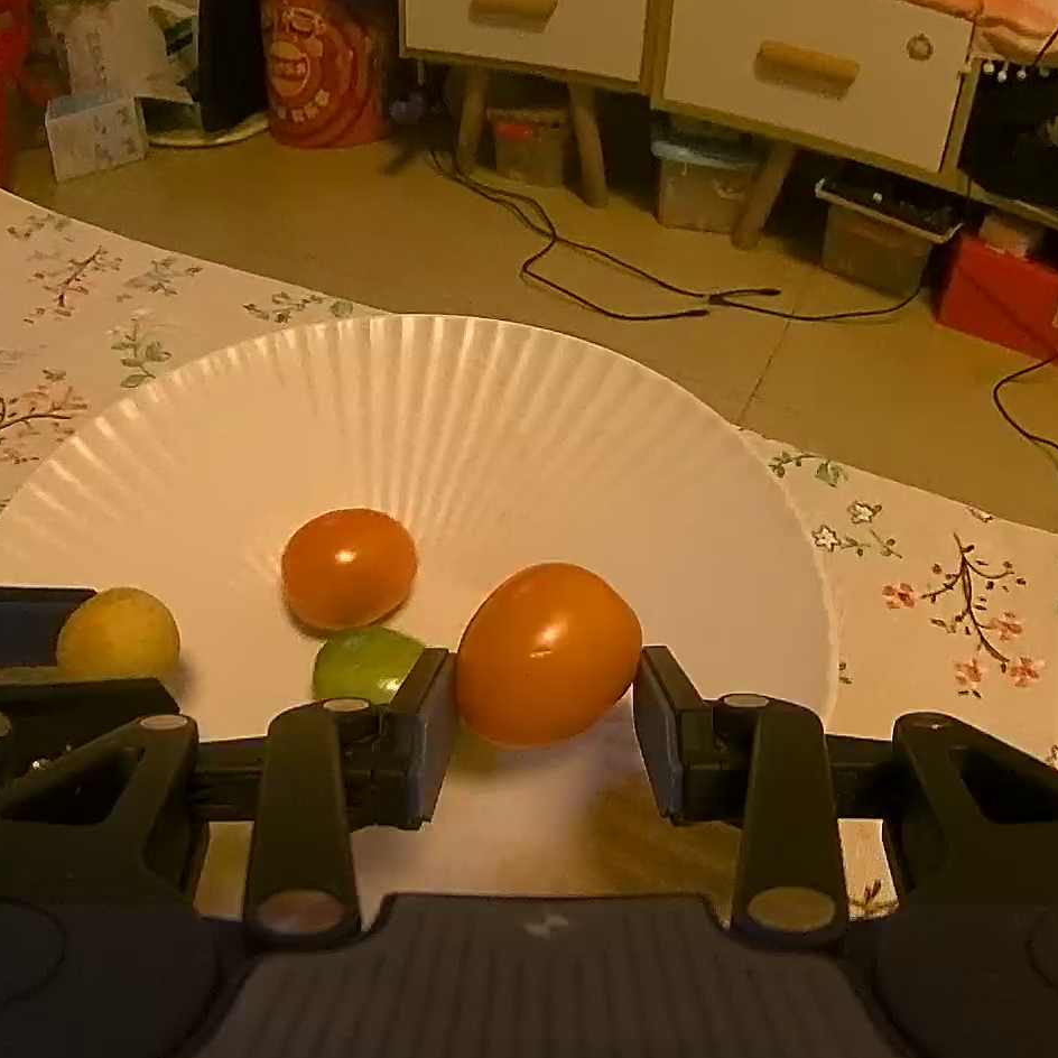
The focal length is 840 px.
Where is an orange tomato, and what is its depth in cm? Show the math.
Position in the image: (547, 649)
Edges: (478, 736), (608, 584)
Span in pixels = √((608 − 478)² + (736 − 584)²) = 200 px
True span ≈ 3.5 cm
Distance from the camera = focal length × true span / span in pixels = 840 × 3.5 / 200 = 14.7 cm
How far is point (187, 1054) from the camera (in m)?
0.038
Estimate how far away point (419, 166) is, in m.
1.253
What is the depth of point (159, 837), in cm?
6.5
